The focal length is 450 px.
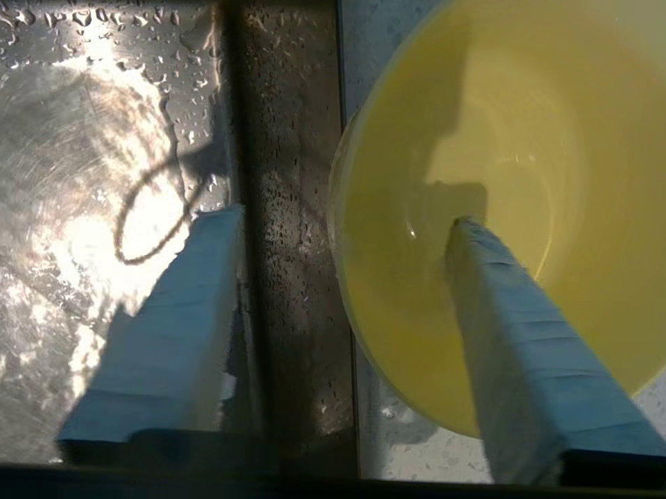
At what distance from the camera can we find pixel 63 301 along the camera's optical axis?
342mm

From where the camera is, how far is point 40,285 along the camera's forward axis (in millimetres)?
336

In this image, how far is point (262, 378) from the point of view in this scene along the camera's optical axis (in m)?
0.379

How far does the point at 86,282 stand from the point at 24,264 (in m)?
0.047

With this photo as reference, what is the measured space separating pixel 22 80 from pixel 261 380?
0.961 feet

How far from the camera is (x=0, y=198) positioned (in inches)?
12.44

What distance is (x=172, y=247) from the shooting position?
354mm

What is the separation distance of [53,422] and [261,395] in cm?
17.3

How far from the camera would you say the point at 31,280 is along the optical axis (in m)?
0.333

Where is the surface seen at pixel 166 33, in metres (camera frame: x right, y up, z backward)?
(-0.124, 0.160, -0.322)

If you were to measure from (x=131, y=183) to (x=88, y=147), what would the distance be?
0.132ft

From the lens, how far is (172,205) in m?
0.353

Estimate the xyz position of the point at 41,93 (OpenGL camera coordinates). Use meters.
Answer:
(-0.212, 0.113, -0.308)

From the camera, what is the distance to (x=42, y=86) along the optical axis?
0.308 metres
